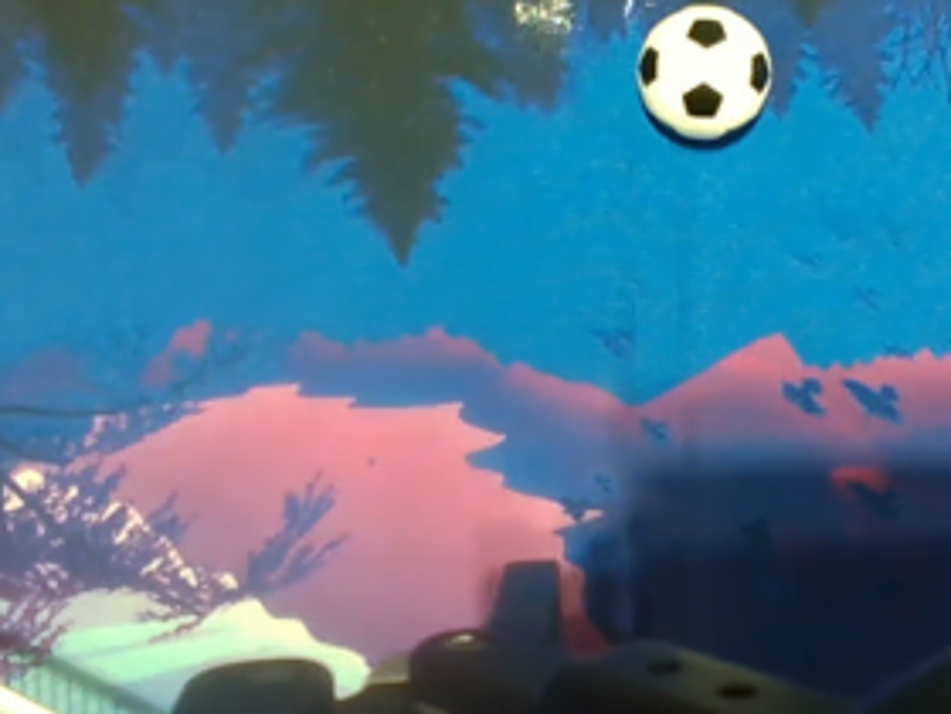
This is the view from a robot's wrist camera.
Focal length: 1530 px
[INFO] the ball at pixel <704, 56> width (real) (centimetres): 3.4
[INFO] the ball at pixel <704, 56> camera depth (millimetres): 395
